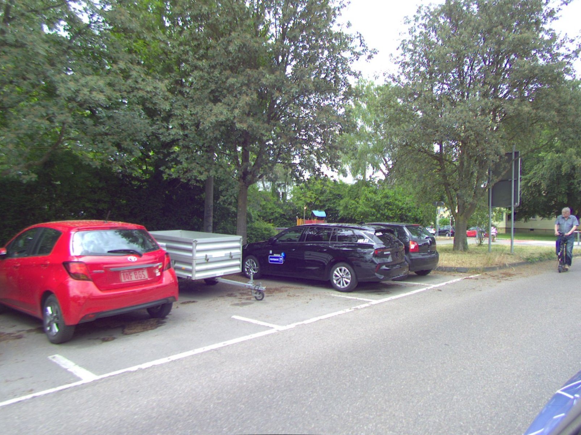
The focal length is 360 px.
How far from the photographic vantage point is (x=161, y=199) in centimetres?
1435

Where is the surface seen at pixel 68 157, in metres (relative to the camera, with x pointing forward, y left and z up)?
(12.13, 7.64, 1.99)

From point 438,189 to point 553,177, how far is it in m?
35.3

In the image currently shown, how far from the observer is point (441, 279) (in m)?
9.23

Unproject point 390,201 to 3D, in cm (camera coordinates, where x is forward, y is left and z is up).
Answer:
(2367, -652, 103)

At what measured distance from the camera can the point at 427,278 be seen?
30.8 ft

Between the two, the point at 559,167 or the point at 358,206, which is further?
the point at 559,167

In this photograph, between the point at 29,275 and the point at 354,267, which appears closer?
the point at 29,275

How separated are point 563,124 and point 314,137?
7907mm

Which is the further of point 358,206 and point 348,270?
point 358,206

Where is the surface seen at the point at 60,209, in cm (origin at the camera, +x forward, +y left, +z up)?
(1240, 805, 28)

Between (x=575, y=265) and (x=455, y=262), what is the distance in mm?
4439

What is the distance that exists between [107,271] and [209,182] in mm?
10762

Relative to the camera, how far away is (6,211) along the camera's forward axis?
37.0 feet

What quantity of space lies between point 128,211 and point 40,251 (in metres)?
9.26

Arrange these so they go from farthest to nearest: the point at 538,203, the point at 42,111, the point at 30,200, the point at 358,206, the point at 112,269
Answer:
the point at 538,203 > the point at 358,206 > the point at 30,200 > the point at 42,111 > the point at 112,269

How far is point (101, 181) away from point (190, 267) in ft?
26.4

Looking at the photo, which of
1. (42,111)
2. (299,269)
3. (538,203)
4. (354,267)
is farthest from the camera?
(538,203)

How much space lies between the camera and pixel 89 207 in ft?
43.1

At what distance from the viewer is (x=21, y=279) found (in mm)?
5006

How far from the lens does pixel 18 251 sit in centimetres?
562

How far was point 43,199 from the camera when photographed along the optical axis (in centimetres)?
1181

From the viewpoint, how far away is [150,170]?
1673 centimetres
